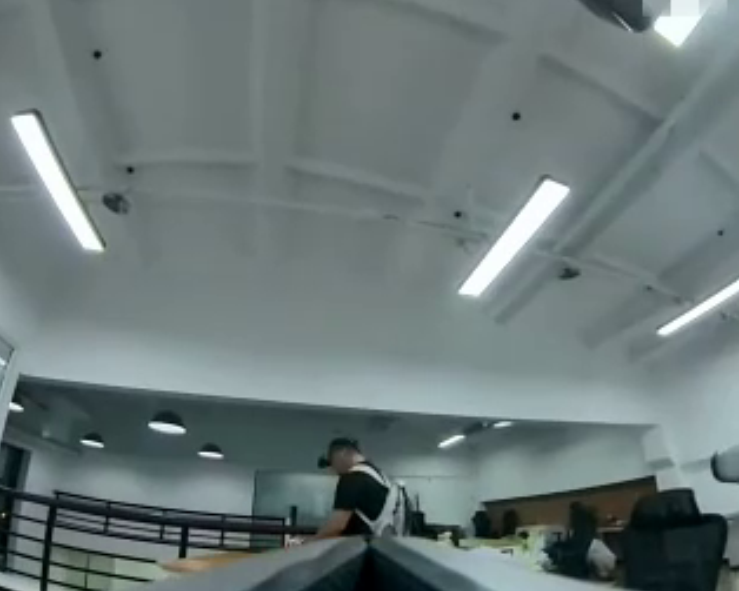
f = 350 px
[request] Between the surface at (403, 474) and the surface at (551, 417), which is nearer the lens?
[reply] The surface at (551, 417).
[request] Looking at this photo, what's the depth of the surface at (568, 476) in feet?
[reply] Approximately 16.1 ft.
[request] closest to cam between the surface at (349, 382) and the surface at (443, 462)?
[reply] The surface at (349, 382).
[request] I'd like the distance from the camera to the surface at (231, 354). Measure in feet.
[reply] Approximately 10.7 ft.
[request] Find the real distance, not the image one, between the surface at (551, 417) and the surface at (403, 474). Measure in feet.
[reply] Approximately 8.3 ft.
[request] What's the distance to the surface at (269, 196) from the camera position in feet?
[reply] Approximately 10.2 ft.
